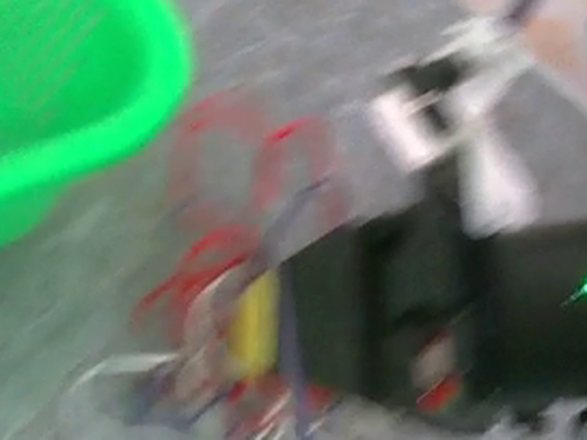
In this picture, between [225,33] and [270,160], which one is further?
[225,33]

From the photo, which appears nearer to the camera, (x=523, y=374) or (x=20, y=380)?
(x=523, y=374)

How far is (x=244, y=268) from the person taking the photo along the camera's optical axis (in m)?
0.385

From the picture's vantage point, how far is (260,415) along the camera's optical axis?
1.114ft

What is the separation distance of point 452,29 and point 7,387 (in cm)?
39.5

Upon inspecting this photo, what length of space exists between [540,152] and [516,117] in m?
0.030

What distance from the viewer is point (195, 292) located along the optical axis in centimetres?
36.5

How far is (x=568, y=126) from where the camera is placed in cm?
56.4

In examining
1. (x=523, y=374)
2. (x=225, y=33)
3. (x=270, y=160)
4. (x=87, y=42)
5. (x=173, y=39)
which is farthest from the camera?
(x=225, y=33)

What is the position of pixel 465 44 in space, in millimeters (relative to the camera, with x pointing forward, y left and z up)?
(282, -57, 59)

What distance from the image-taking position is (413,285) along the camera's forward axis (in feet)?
0.785

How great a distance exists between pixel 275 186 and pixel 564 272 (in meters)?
0.207

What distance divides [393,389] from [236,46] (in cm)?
28.4

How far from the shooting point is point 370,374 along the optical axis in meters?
0.253

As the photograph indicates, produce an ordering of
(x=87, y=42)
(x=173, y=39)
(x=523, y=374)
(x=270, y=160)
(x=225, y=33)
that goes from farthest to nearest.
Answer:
(x=225, y=33), (x=270, y=160), (x=87, y=42), (x=173, y=39), (x=523, y=374)

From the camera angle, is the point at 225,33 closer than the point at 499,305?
No

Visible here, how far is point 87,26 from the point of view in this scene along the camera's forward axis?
0.330 metres

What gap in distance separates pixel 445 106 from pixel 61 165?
12.4 centimetres

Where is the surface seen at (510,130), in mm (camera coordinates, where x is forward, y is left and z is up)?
(533, -137, 57)

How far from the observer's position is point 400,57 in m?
0.535

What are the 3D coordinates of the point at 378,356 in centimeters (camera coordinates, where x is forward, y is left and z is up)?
(25.4, -2.6, -4.1)

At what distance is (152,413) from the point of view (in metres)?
0.324
